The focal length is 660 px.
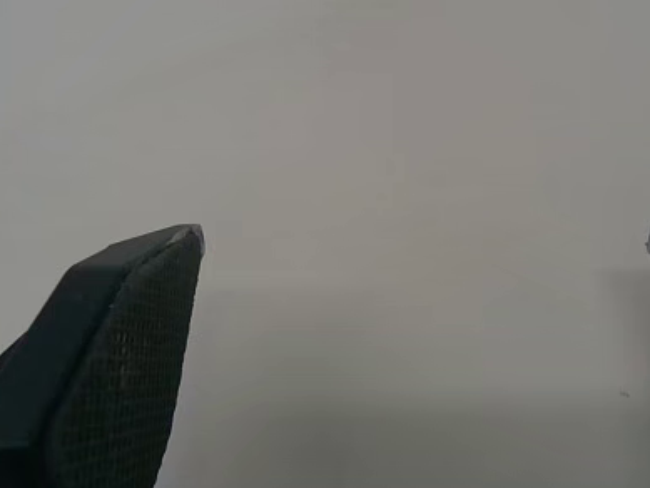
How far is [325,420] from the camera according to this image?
0.357 feet

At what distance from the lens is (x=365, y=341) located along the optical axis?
0.386 feet

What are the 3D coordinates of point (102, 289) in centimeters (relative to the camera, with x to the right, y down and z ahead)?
(-2.4, 0.5, 7.5)

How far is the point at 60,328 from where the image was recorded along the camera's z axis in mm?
70

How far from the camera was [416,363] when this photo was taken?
0.376ft

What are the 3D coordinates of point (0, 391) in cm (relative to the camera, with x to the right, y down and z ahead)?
(-3.0, 1.4, 6.4)

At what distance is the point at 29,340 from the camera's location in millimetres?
69

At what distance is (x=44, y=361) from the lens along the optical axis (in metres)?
0.066

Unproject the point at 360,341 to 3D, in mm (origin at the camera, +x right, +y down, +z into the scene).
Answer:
(6, 17, 118)

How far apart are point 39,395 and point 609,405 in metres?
0.078

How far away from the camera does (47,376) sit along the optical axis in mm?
65

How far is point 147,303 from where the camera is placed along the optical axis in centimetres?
8.1

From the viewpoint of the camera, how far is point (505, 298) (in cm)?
11.9
